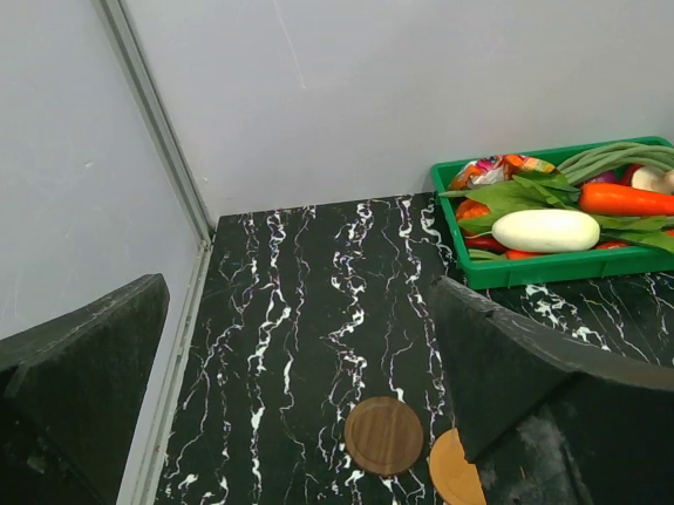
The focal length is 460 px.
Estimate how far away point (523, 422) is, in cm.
8.6
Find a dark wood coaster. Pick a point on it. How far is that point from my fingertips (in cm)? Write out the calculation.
Where the fingertips would meet: at (294, 287), depth ≈ 14.9 cm
Dark wood coaster: at (383, 434), depth ≈ 51.7 cm
Forward = object depth - fingertip depth = 51.7 - 14.9 = 36.8 cm
Right of the fingertips ≈ 9.7 cm
Down from the fingertips ≈ 21.5 cm
Total distance = √(forward² + right² + down²) = √(36.8² + 9.7² + 21.5²) = 43.7 cm
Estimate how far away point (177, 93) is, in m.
0.703
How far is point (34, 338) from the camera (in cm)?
9.1
